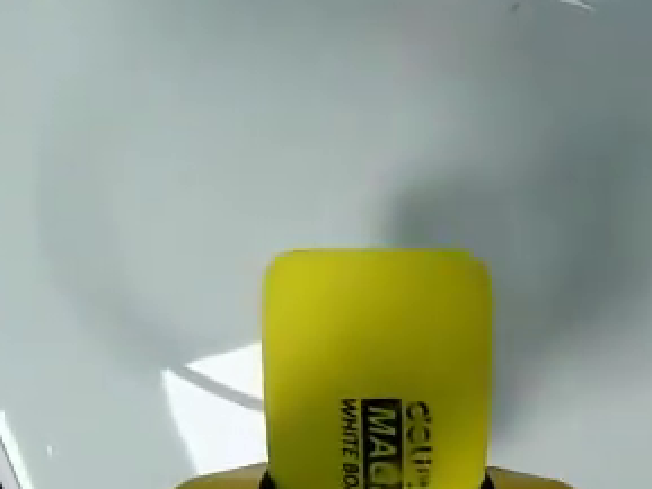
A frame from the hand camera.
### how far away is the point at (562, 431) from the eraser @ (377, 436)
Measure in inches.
approximately 5.4 inches

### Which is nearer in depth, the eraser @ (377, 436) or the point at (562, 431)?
the eraser @ (377, 436)

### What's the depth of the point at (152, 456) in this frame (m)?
approximately 0.200 meters

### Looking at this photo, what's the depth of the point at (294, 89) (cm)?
approximately 19.7 centimeters

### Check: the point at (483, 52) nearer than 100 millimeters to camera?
no

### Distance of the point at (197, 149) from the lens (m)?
approximately 0.201 meters

